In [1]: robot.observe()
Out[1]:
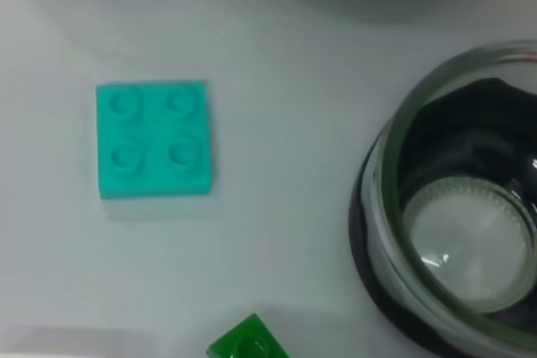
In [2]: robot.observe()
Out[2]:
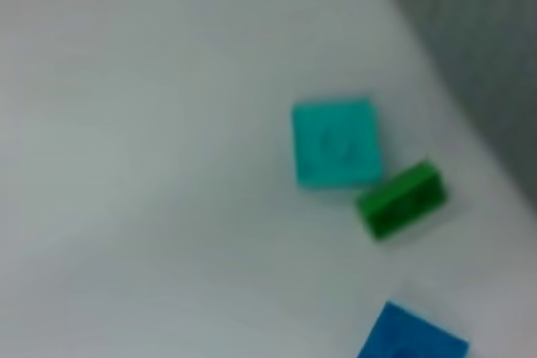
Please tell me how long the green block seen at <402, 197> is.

About 3.2cm.

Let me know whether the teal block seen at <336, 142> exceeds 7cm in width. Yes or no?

No.

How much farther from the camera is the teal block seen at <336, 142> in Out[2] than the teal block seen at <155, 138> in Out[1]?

7.9cm.

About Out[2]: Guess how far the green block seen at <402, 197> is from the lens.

About 29.6cm.

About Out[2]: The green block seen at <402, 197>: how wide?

About 1.8cm.

